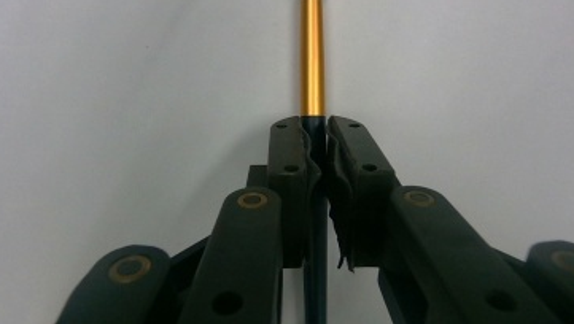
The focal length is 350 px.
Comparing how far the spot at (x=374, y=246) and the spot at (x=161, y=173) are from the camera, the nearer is the spot at (x=374, y=246).
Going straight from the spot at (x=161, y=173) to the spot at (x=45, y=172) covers 3.4 centimeters.
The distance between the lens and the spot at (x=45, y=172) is 10.4 centimeters.
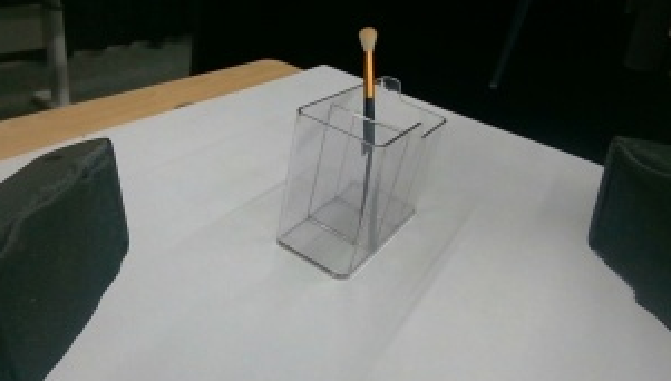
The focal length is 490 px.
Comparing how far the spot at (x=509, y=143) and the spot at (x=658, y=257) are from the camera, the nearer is the spot at (x=658, y=257).
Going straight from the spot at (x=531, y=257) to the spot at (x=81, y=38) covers 243.9 centimeters.
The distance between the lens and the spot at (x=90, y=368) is 23.4 centimeters.
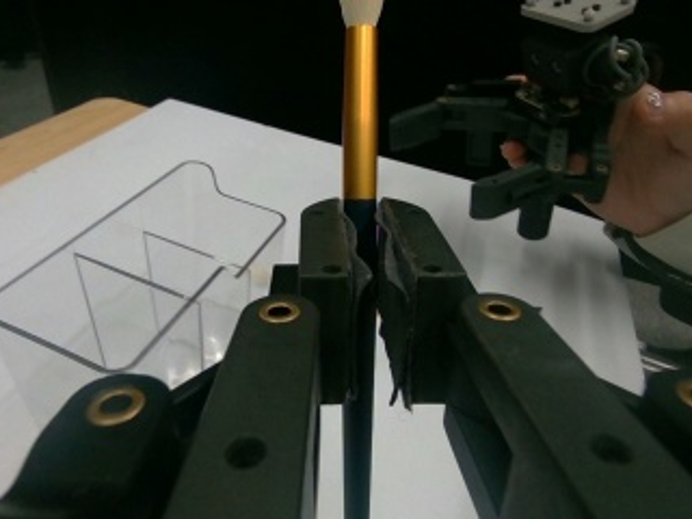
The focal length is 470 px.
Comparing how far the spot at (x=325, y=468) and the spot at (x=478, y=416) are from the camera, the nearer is the spot at (x=478, y=416).
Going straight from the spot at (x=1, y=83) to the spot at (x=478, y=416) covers 259.1 centimeters.
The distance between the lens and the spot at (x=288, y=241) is 37.5 centimeters.
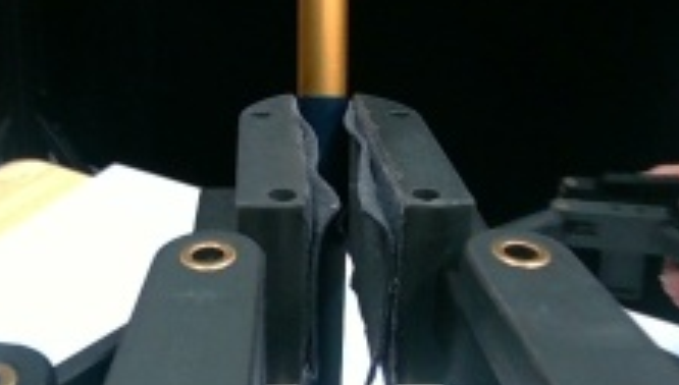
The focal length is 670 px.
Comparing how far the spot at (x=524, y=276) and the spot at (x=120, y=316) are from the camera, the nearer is the spot at (x=524, y=276).
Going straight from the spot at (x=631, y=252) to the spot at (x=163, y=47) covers 86.6 centimeters.
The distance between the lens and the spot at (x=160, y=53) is 103.0 centimeters.
